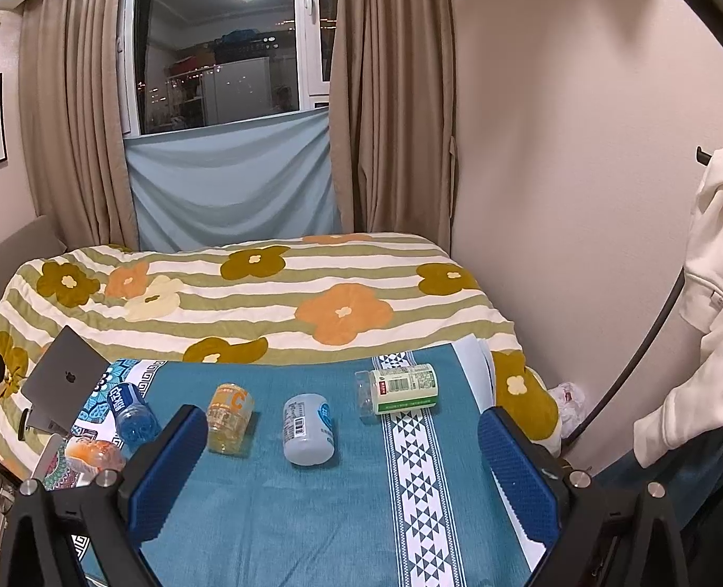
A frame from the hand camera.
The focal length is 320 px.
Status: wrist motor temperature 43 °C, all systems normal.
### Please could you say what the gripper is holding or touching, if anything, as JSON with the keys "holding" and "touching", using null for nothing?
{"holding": null, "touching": null}

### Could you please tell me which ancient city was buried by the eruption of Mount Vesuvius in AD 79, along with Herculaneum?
Pompeii

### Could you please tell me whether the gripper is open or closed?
It is open.

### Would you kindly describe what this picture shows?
A bedroom with a flower-patterned striped blanket on a bed, a curtained window, and a table with a teal cloth in front, on which several plastic bottles or jars and a laptop can be seen.

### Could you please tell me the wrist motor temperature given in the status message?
43 °C

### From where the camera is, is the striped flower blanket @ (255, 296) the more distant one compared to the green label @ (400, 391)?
Yes.

